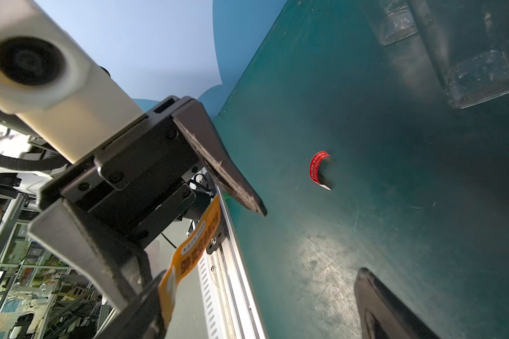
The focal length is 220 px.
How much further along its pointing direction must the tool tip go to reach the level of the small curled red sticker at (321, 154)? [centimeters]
About 24.2 cm
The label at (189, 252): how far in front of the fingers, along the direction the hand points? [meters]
About 0.021 m
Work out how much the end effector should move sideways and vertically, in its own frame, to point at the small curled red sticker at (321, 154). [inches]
Right 3.7 in, down 2.1 in
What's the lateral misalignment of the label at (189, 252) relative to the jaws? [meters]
Left 0.039 m
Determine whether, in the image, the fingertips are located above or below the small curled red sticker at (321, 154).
Below
